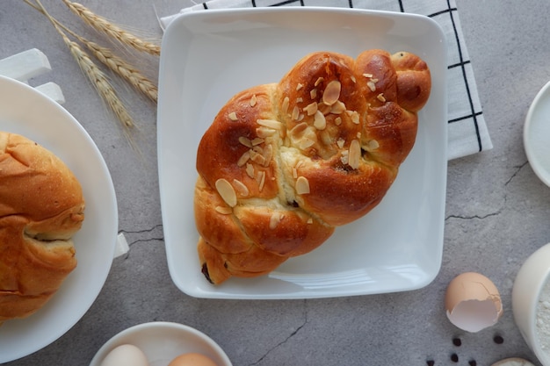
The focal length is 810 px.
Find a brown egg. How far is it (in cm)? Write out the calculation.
Location: (473, 302)
Endpoints: (457, 276), (488, 326)
Apparent span = √((488 - 457)² + (326 - 276)²) = 59 px
True span ≈ 4.7 cm
Distance = focal length × true span / apparent span = 810 × 4.7 / 59 = 64.5 cm
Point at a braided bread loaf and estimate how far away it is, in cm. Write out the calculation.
Location: (303, 157)
Endpoints: (198, 250), (416, 55)
Apparent span = √((416 - 198)² + (250 - 55)²) = 292 px
True span ≈ 21.5 cm
Distance = focal length × true span / apparent span = 810 × 21.5 / 292 = 59.6 cm
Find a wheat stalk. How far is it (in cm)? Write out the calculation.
Location: (121, 68)
Endpoints: (70, 32), (157, 96)
Apparent span = √((157 - 70)² + (96 - 32)²) = 108 px
True span ≈ 8.6 cm
Distance = focal length × true span / apparent span = 810 × 8.6 / 108 = 64.5 cm
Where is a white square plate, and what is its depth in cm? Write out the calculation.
Location: (260, 61)
Endpoints: (189, 13), (418, 287)
Apparent span = √((418 - 189)² + (287 - 13)²) = 357 px
True span ≈ 28.4 cm
Distance = focal length × true span / apparent span = 810 × 28.4 / 357 = 64.4 cm
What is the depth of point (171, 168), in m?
0.639
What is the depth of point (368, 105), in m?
0.595
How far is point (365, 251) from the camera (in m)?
0.657
